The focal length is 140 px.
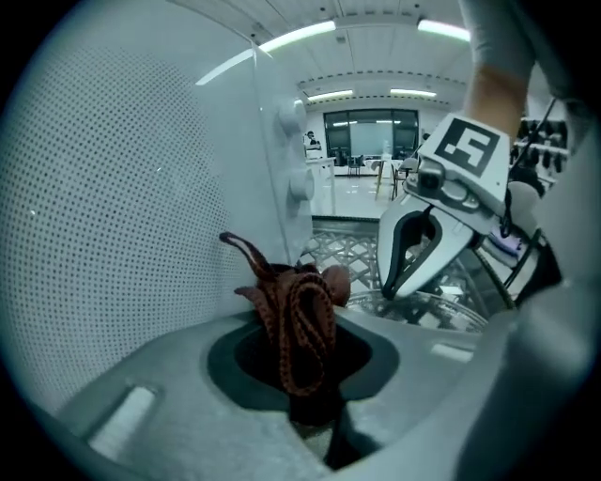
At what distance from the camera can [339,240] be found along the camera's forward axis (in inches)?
10.49

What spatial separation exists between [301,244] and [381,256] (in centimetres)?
10.2

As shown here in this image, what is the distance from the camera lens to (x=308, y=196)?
6.59 inches

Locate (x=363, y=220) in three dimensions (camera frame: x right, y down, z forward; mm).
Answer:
(138, -36, 294)

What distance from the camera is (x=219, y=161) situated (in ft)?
0.240

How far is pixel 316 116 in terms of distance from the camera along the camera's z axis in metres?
4.515

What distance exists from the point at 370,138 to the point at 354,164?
4.112 feet

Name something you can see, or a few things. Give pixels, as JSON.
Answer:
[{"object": "cloth", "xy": [299, 316]}]

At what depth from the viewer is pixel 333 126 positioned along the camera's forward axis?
467.5 centimetres

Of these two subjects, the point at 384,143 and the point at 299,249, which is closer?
the point at 299,249

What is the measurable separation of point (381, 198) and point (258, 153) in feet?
10.496

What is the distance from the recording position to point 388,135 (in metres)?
4.176

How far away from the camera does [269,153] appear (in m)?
0.113

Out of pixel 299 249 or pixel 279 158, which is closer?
pixel 279 158

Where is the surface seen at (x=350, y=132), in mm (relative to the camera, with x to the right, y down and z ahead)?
(1947, -4039, 4629)

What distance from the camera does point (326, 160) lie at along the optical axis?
4.027 ft

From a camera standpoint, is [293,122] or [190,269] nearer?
[190,269]

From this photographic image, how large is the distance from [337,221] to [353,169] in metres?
5.609
